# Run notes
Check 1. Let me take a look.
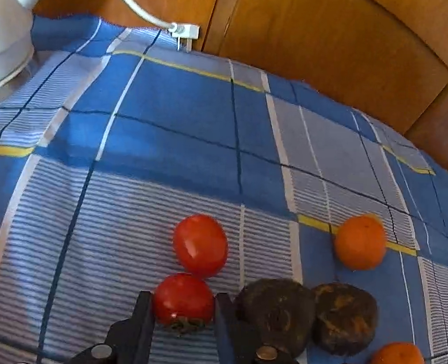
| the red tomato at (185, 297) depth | 10 cm |
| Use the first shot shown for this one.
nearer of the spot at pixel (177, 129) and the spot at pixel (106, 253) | The spot at pixel (106, 253) |
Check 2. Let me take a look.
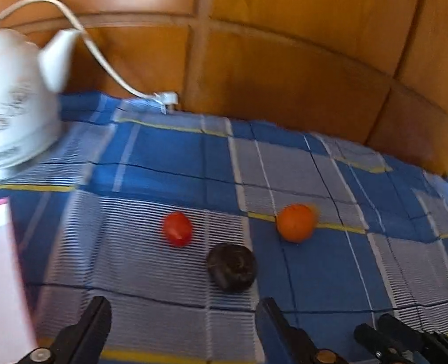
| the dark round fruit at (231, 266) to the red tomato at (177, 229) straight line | 6 cm |
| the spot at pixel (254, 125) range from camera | 45 cm |
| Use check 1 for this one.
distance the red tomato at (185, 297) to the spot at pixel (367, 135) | 32 cm |
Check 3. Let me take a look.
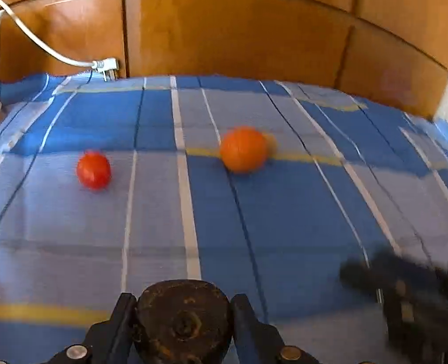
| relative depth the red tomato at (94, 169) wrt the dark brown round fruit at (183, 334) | 9 cm |
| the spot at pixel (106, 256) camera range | 14 cm |
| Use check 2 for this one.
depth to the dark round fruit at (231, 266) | 20 cm |
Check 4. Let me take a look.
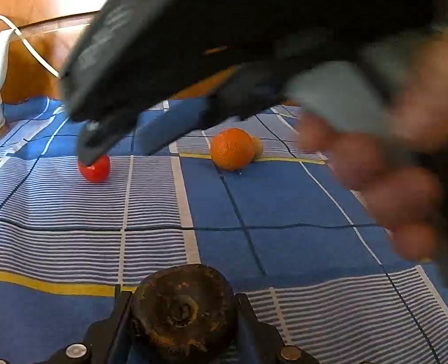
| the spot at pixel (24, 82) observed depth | 37 cm |
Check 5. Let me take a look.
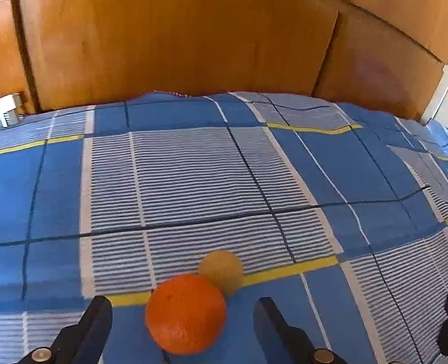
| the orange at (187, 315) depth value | 11 cm |
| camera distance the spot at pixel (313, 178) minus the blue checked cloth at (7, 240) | 11 cm |
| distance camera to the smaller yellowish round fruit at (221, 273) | 14 cm |
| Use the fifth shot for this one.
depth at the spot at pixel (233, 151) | 24 cm |
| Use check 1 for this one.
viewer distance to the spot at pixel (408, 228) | 25 cm |
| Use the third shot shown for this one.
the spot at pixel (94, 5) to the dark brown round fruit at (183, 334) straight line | 44 cm |
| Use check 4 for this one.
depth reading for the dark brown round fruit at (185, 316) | 9 cm |
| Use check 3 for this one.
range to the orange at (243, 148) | 21 cm |
